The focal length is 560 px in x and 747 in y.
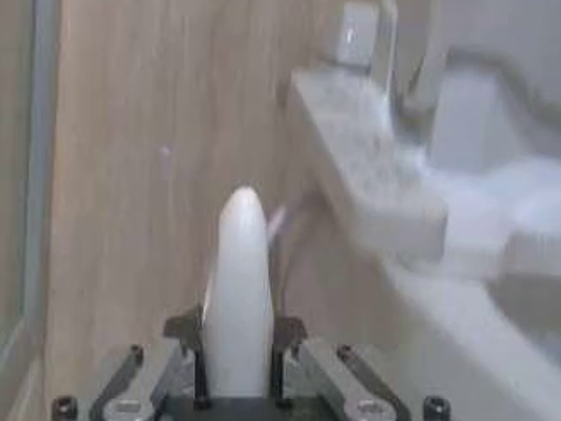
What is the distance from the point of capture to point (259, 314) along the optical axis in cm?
16.9

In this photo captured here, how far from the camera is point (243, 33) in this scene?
0.657m

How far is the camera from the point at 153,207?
2.171ft

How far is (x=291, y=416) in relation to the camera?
133 mm

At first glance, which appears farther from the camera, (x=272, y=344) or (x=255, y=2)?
(x=255, y=2)

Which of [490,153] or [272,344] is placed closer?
[272,344]

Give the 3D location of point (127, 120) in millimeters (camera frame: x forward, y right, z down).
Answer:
(649, -185, -81)

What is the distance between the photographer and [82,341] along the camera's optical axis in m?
0.667

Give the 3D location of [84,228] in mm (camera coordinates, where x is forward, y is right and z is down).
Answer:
(654, -238, 16)

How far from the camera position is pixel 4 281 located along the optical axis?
1.805ft

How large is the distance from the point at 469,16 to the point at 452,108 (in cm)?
6.7

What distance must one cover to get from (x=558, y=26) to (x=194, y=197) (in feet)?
1.302

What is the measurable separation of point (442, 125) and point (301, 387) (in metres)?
0.434

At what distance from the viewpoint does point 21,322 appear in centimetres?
56.7

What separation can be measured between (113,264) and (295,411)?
0.566m

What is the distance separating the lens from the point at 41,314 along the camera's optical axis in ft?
2.063
